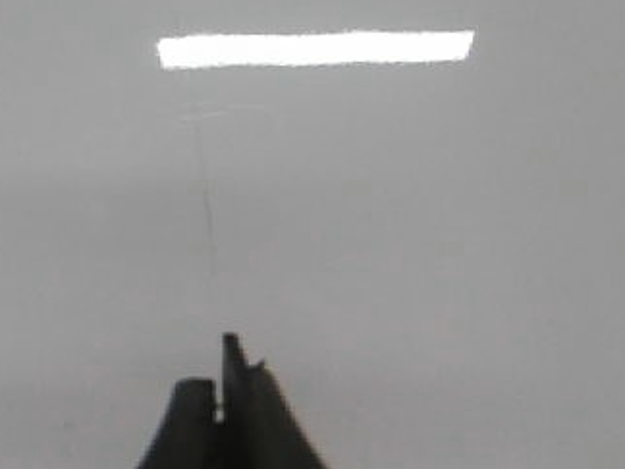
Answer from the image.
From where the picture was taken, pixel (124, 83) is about 305 millimetres away.
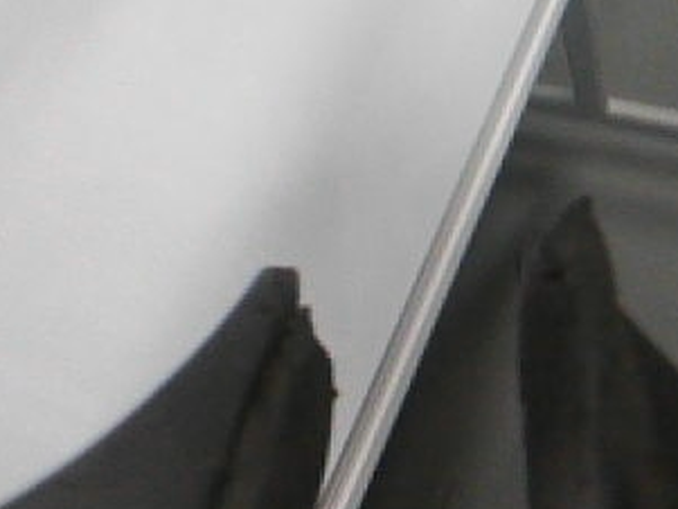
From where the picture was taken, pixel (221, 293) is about 418 millimetres away.
